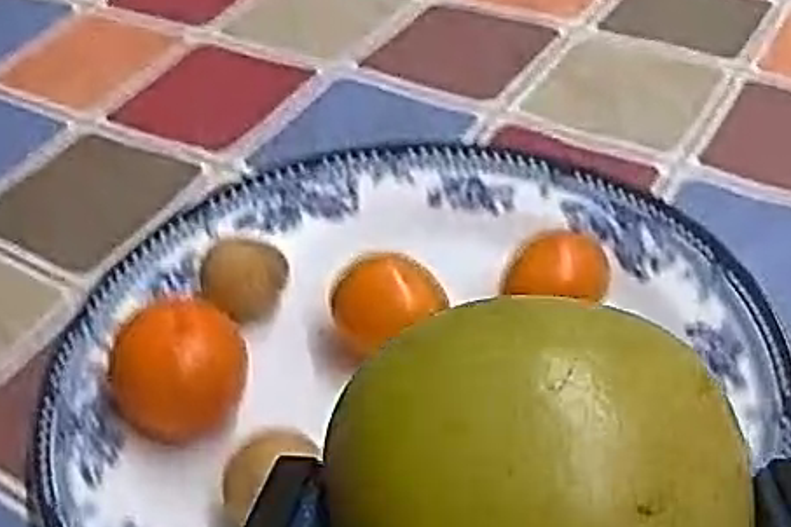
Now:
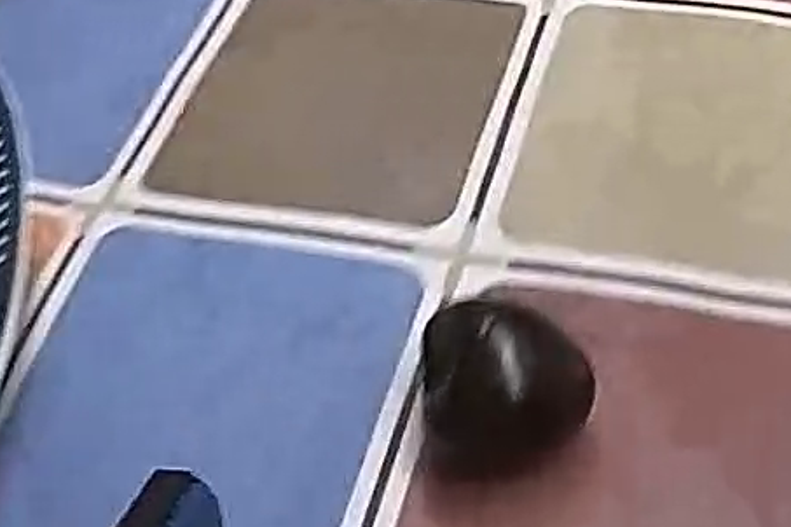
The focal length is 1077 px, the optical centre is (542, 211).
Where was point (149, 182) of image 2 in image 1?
out of view
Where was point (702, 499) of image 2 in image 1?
out of view
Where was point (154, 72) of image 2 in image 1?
out of view
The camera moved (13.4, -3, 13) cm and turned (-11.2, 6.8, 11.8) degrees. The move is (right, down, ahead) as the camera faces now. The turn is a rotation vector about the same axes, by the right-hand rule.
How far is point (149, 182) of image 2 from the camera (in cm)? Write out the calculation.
In image 1: out of view, so can't triangulate
Depth by eye ~ 20.5 cm
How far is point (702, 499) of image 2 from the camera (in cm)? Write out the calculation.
In image 1: out of view, so can't triangulate
Depth by eye ~ 15.9 cm
